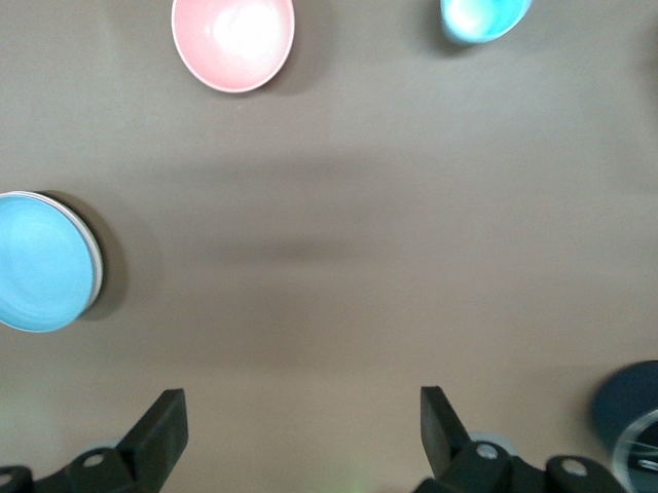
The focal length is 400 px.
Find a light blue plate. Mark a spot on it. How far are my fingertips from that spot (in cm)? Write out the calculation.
Where the fingertips would meet: at (305, 392), depth ≈ 16.4 cm
Light blue plate: at (51, 266), depth ≈ 58.6 cm
Ahead = object depth − fingertip depth = 58.6 − 16.4 = 42.2 cm
Right of the fingertips ≈ -40.5 cm
Down from the fingertips ≈ -3.2 cm
Total distance = √(ahead² + right² + down²) = √(42.2² + (-40.5)² + (-3.2)²) = 58.6 cm
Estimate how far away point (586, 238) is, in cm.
48.5
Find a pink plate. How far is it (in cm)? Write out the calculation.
Location: (233, 43)
Edges: (176, 46), (291, 46)
Size in the image = 291 − 176 = 115 px
Actual size ≈ 13.7 cm
Depth = focal length × actual size / size in the image = 400 × 13.7 / 115 = 47.7 cm
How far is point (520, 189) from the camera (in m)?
0.479
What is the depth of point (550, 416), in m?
0.566
